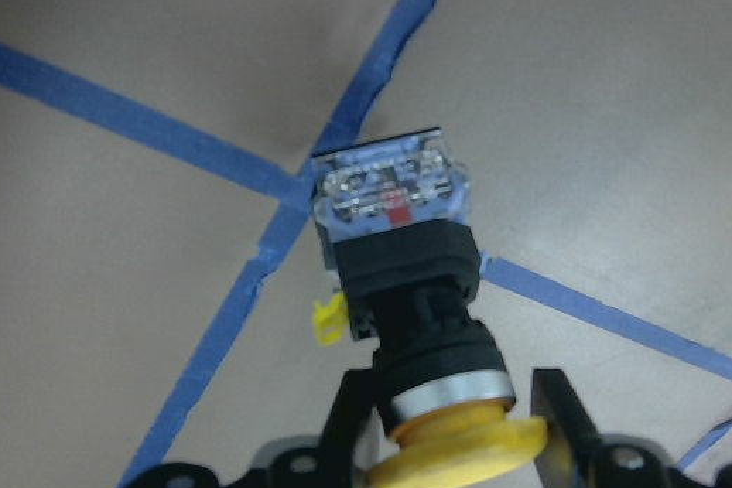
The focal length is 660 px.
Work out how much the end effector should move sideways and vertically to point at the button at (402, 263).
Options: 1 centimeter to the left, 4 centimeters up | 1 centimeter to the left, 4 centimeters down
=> 1 centimeter to the left, 4 centimeters up
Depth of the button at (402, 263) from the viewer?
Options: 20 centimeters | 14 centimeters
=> 14 centimeters
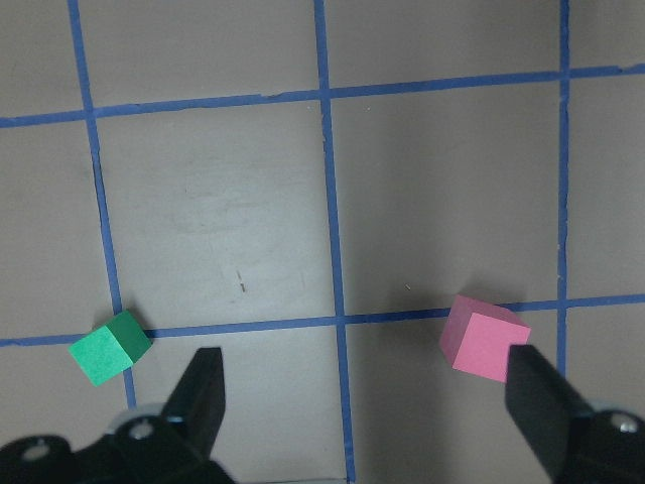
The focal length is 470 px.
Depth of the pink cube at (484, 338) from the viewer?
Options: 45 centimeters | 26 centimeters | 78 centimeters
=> 45 centimeters
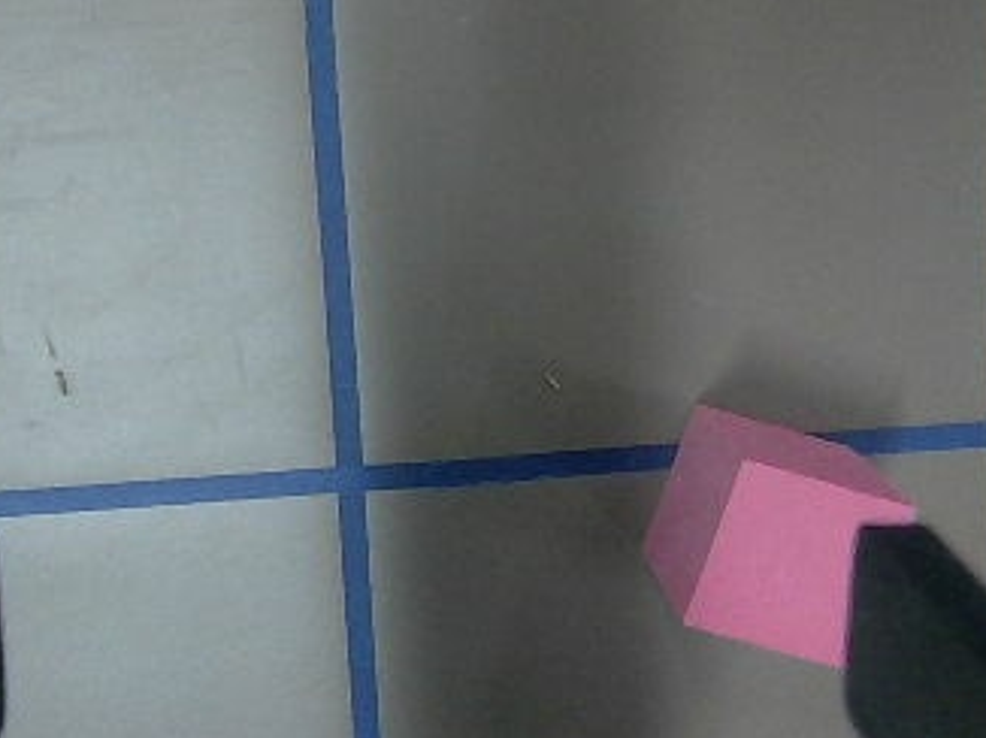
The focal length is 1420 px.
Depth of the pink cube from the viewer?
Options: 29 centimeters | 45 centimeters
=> 45 centimeters
